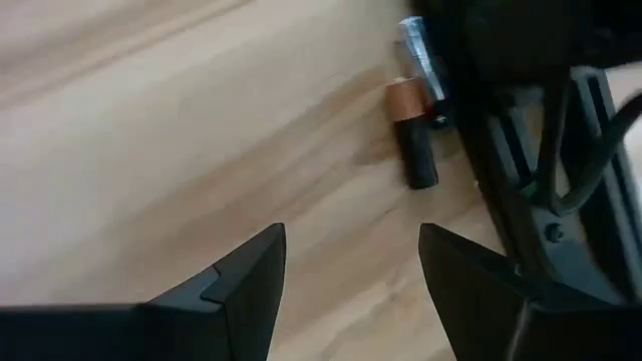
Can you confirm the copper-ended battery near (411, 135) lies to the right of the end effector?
yes
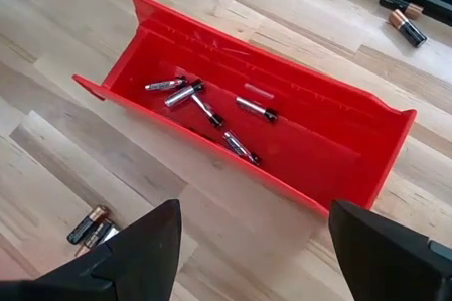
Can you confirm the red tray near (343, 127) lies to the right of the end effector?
yes
